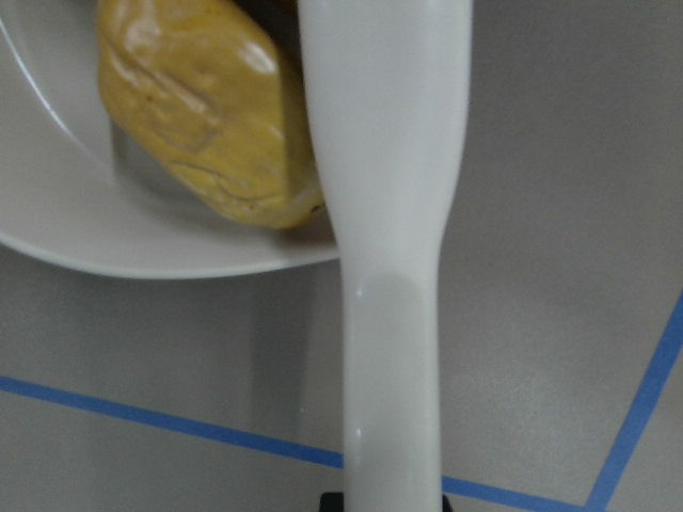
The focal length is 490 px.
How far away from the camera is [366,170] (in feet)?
0.384

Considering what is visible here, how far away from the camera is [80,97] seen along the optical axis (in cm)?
21.0

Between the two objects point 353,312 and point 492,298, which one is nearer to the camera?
point 353,312

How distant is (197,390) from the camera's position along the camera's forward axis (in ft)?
0.860

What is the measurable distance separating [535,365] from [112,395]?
0.221 metres

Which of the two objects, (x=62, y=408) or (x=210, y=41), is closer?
(x=210, y=41)

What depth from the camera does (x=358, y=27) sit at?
0.366ft

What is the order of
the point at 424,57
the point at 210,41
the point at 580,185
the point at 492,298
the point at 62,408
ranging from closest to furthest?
the point at 424,57
the point at 210,41
the point at 580,185
the point at 492,298
the point at 62,408

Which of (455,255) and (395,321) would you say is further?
(455,255)

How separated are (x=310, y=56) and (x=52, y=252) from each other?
107 millimetres

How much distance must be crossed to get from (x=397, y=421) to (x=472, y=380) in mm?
129

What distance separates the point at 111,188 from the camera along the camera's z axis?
212 mm

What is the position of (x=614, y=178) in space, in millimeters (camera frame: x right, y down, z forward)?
(109, -30, 198)

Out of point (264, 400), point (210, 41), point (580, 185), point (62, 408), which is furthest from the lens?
point (62, 408)

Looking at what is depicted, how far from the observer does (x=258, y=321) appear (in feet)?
0.795

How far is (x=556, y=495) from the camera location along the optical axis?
0.254 metres

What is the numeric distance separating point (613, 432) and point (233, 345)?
0.623 ft

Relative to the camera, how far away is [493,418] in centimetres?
24.3

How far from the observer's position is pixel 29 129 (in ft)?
0.663

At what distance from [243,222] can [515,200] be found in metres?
0.113

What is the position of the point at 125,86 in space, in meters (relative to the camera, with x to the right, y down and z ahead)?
(-0.064, -0.049, 0.145)

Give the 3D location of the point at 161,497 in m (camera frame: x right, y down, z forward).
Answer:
(-0.107, 0.144, 0.292)

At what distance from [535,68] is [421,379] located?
5.25 inches
